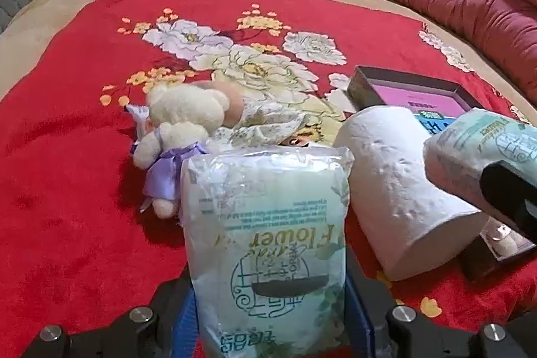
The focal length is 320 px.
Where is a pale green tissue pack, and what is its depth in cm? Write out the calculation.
Position in the image: (261, 215)
Opposite edges: (188, 263), (344, 258)
Apparent span = sqrt((344 - 188)^2 + (263 - 258)^2) = 156 px
Actual span: about 4.9 cm
Depth = focal length * actual span / apparent span = 320 * 4.9 / 156 = 10.1 cm
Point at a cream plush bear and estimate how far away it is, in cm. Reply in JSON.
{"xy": [184, 112], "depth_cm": 22.1}
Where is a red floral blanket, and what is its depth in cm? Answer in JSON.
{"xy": [41, 238], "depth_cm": 18.5}
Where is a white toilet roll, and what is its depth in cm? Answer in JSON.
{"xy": [415, 226], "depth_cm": 18.6}
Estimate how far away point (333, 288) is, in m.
0.096
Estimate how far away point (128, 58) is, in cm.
38.3
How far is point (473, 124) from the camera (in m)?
0.130
